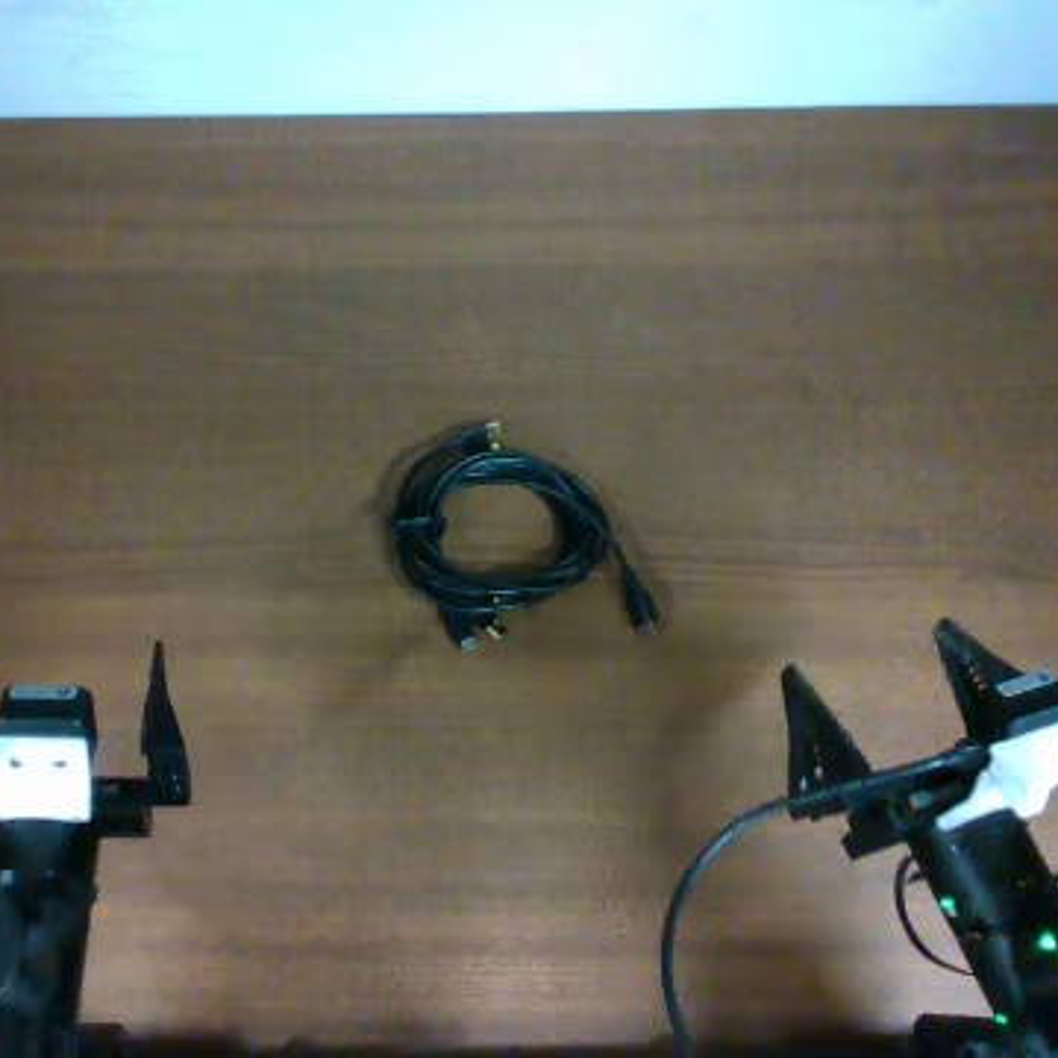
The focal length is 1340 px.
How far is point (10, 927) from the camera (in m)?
0.574
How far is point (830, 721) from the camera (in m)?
0.681
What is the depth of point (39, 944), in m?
0.594
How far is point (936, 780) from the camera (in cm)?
66.0
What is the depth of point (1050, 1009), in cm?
60.1
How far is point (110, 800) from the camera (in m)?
0.671
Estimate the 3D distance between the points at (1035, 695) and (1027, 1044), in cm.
17.6
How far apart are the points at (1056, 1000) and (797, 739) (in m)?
0.173
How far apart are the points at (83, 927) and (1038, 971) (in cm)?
44.8
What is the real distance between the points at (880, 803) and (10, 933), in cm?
41.3
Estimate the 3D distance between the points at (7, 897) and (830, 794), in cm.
39.0
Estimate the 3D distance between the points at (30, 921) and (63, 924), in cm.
6.6
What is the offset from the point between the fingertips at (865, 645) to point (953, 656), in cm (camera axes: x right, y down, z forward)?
5.1, 0.7, 0.9
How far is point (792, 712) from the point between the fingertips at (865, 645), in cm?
5.8
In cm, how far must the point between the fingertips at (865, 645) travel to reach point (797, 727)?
6.2
